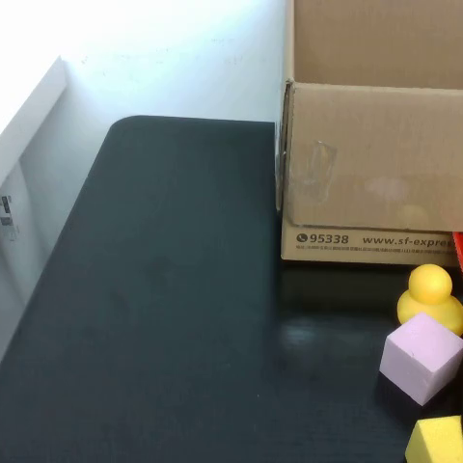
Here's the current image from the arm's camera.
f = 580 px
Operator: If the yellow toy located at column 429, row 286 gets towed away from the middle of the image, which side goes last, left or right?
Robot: Left.
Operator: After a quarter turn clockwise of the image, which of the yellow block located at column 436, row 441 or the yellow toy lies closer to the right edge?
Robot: The yellow toy.
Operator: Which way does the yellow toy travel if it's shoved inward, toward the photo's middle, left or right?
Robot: Left.
